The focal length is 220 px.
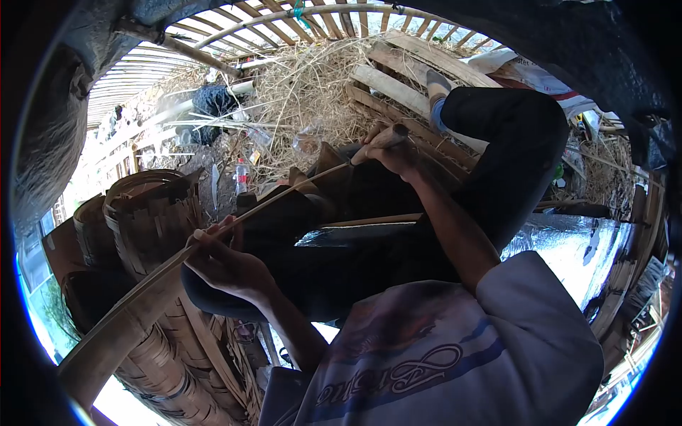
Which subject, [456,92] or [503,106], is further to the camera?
[456,92]

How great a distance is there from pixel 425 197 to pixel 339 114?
2.214 feet

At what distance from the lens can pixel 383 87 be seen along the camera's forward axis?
669 millimetres

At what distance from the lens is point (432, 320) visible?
251 millimetres

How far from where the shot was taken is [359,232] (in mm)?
537

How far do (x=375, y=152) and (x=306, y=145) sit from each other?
63.8cm

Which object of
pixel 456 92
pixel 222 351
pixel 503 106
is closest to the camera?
pixel 503 106

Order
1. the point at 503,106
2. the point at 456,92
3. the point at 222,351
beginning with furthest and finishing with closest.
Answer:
the point at 222,351 > the point at 456,92 > the point at 503,106

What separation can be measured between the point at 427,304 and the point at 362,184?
49.3 cm

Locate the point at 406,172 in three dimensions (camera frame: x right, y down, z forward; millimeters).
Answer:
(104, -66, 383)

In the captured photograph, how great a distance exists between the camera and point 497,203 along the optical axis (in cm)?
29.6

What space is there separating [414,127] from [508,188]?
1.633 ft

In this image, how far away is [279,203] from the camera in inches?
19.47

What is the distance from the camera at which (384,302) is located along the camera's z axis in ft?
1.02

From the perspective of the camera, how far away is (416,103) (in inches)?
26.34

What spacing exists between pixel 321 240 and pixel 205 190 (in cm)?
112.2

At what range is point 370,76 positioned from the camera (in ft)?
2.18

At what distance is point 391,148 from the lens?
0.39 metres

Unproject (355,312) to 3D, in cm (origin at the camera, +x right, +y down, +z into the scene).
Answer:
(1.0, 16.5, 32.2)

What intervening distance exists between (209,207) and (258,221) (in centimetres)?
105.6

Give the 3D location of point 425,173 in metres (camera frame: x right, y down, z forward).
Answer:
(0.133, -0.062, 0.360)

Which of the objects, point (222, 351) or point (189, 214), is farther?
point (222, 351)
